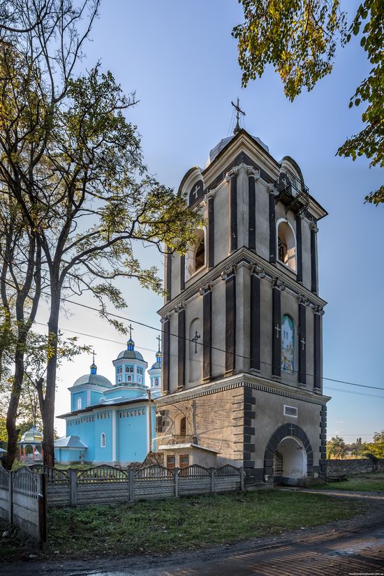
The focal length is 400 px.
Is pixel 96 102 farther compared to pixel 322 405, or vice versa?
pixel 322 405

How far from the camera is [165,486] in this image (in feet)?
43.1

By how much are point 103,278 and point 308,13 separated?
11.1 metres

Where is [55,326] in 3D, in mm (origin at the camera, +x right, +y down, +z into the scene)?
(-4352, 1224, 12766)

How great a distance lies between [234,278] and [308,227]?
27.8ft

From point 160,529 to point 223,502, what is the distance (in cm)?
473

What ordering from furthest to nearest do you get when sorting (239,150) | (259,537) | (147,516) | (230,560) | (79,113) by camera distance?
(239,150), (79,113), (147,516), (259,537), (230,560)

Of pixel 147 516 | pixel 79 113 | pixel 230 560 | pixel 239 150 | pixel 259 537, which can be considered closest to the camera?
pixel 230 560

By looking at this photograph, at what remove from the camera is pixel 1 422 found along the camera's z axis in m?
23.6

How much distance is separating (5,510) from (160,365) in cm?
4967

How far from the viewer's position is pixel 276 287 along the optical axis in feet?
66.3

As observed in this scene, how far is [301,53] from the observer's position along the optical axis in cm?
762

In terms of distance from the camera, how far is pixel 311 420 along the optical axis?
21.1 metres

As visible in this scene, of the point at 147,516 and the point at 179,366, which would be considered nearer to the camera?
the point at 147,516

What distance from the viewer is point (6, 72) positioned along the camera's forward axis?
11.3m

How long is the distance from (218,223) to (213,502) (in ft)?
43.2

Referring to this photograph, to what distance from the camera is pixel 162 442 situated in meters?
22.5

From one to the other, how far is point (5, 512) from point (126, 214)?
9399 millimetres

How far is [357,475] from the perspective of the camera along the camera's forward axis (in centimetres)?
2689

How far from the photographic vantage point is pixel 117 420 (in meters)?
43.6

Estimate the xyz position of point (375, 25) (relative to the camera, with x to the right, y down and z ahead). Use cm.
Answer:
(264, -377, 575)

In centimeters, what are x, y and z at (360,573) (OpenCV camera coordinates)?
(248, 420, 589)

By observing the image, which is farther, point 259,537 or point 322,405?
point 322,405
